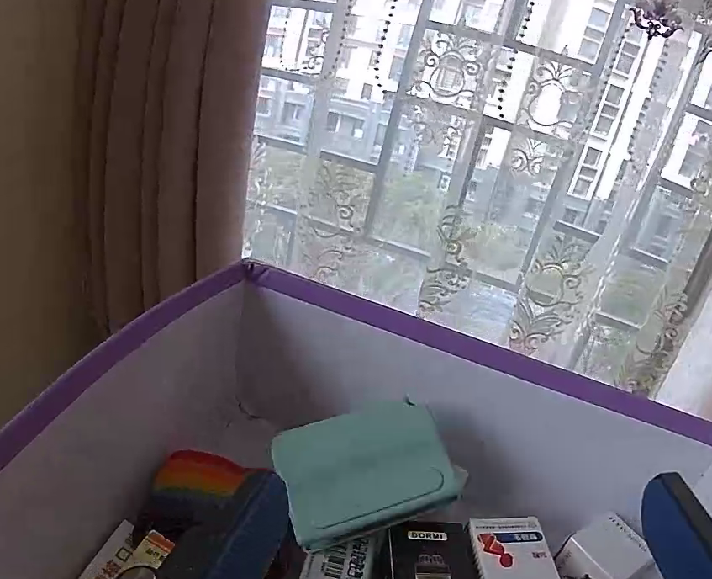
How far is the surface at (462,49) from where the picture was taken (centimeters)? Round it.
Around 64 cm
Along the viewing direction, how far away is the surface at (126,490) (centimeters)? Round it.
Around 23 cm
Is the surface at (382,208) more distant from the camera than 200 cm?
No
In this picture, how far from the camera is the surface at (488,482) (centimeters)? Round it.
Around 28 cm
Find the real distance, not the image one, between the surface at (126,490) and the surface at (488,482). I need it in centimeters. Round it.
Around 20 cm
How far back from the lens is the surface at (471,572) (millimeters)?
Around 215 mm
